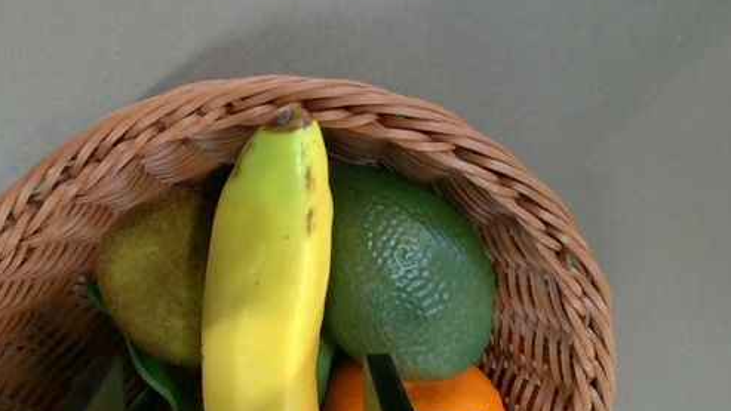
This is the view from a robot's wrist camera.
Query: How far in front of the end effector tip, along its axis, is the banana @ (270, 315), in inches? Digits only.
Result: 0.2
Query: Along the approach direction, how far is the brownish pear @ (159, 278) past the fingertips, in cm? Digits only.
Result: 3.4
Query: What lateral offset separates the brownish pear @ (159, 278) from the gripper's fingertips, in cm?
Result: 3.0 to the left
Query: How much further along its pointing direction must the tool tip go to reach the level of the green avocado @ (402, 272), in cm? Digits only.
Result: 2.0
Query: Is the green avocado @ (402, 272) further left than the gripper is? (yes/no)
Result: No.
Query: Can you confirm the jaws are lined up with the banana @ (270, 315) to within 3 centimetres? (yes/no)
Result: Yes.
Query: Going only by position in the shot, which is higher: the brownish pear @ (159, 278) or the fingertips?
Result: The brownish pear @ (159, 278).
